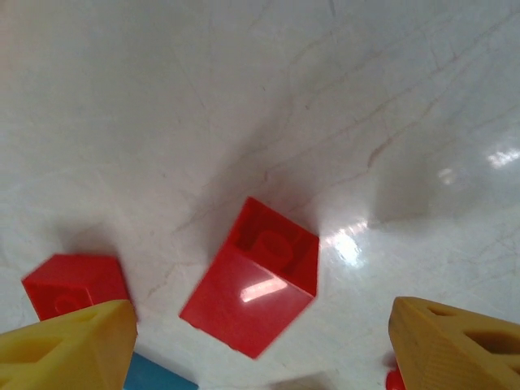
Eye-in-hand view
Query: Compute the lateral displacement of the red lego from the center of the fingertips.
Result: left 0.3 cm
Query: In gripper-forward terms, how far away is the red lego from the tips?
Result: 0.8 cm
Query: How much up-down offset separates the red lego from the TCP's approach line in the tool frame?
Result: up 0.3 cm
